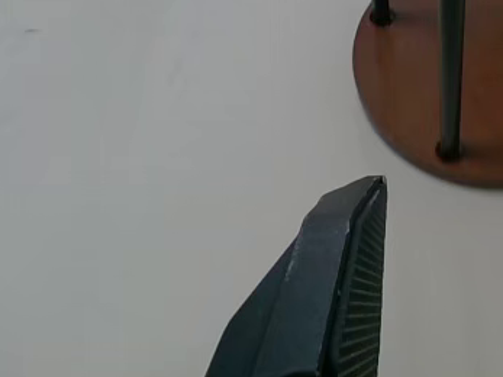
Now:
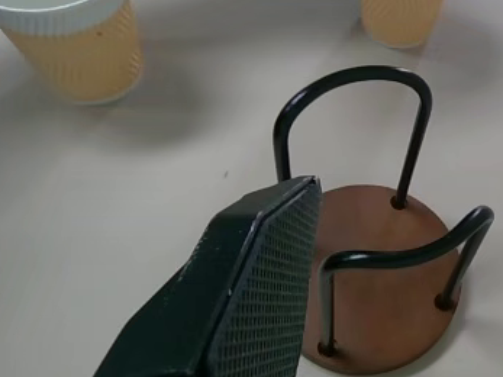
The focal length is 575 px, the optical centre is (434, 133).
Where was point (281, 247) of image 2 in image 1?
on the gripper
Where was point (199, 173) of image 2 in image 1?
out of view
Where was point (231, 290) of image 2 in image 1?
on the gripper
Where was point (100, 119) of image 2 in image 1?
out of view
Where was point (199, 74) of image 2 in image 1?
out of view
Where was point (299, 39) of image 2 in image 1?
out of view
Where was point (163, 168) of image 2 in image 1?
out of view
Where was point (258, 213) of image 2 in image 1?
on the gripper
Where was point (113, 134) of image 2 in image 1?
out of view
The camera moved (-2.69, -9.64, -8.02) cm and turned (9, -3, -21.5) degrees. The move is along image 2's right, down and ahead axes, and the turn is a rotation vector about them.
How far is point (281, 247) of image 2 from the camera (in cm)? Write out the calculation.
Same point in image 1: it moves with the camera, so can't triangulate
Depth ≈ 8.2 cm
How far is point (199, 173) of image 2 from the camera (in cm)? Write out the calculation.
Same point in image 1: out of view, so can't triangulate
Depth ≈ 33.0 cm
